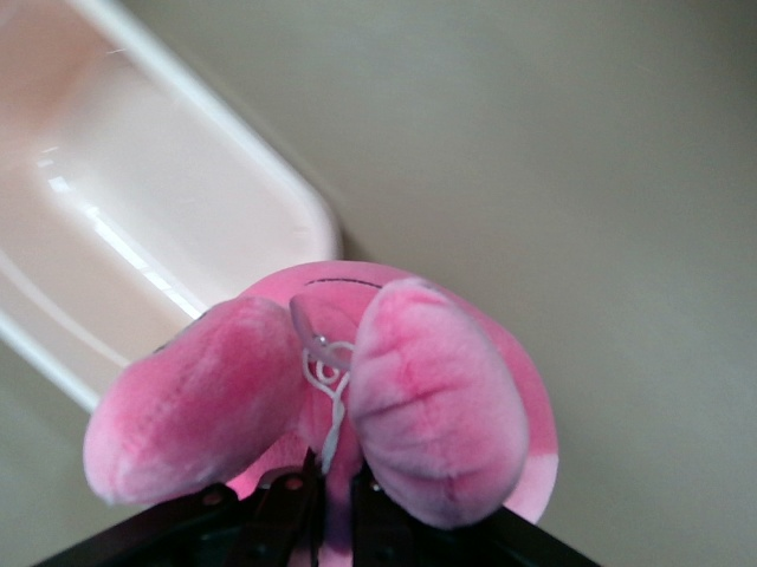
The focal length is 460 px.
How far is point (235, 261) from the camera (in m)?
0.451
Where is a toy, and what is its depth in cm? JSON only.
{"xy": [353, 360], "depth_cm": 13.7}
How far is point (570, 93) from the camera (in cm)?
39.0
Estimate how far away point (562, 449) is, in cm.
45.9
